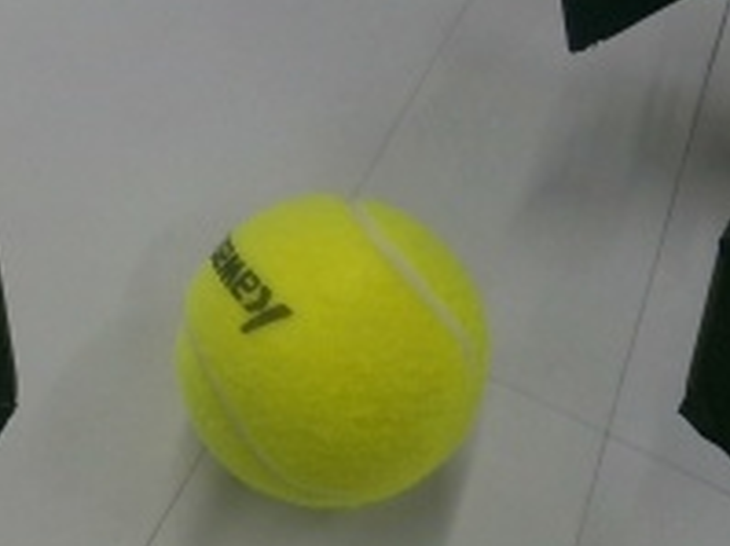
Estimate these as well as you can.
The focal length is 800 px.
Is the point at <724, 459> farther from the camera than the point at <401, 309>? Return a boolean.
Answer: true
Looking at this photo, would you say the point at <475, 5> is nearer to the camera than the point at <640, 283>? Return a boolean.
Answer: false
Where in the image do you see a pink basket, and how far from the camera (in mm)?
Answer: I can't spot any pink basket.
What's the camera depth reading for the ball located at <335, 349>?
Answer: Roughly 143 millimetres from the viewpoint.
